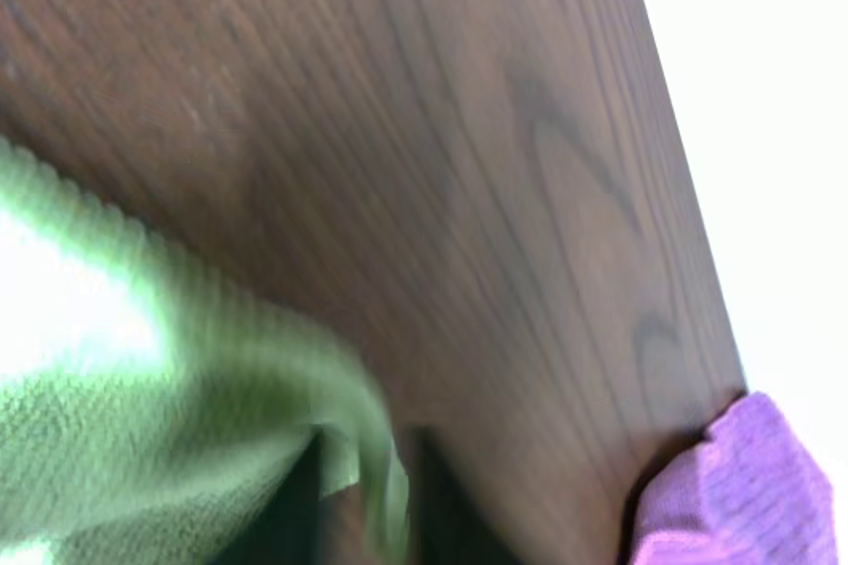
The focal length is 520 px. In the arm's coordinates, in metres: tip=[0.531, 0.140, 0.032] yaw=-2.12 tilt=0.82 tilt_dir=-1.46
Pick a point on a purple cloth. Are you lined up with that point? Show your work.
Purple cloth: at (735, 508)
Where the gripper would land, going straight down: (270, 425)
Gap right in the picture ≈ 0.249 m
Gap up in the picture ≈ -0.075 m
Picture right, in the arm's axes = (cos(yaw), sin(yaw)) = (cos(-2.12), sin(-2.12)) = (-0.522, -0.853)
Picture up, in the arm's axes = (-sin(yaw), cos(yaw)) = (0.853, -0.522)
Move = gap right · picture right + gap up · picture up = 0.249 · (-0.522, -0.853) + (-0.075) · (0.853, -0.522) = (-0.194, -0.173) m
New position = tip + move = (0.531, 0.140) + (-0.194, -0.173) = (0.337, -0.033) m
Length of the move = √((-0.194)² + (-0.173)²) = 0.260 m
Lined up (within 0.02 m)? 0.260 ≥ 0.02, so no
